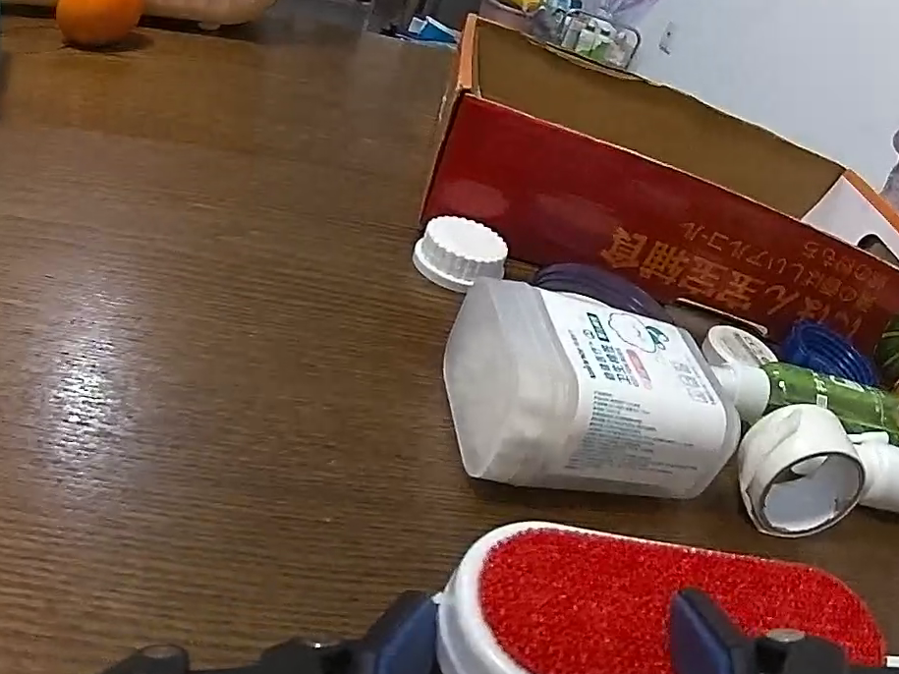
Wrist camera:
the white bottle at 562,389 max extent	99 millimetres.
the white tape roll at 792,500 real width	44 millimetres.
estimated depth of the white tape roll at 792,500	274 millimetres.
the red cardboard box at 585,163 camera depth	318 millimetres.
